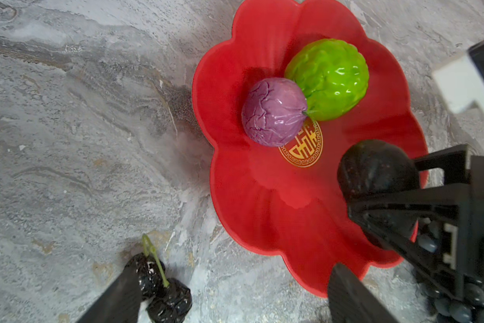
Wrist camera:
Q: Which answer, left or right, is the true side of the gripper where the dark avocado at pixel <375, 169> sits in the camera view?
A: right
Q: If this image were shown on a transparent display and viewed from its front, is the small dark berries at pixel <168, 303> to the right or left of the dark avocado at pixel <375, 169>?
A: left
Q: Say someone nudges the small dark berries at pixel <168, 303> straight away from the middle of the picture. Would it slide right or left?
A: left
Q: If the picture loses rows of pixels from its top, does the small dark berries at pixel <168, 303> outlast the dark avocado at pixel <375, 169>?
A: yes
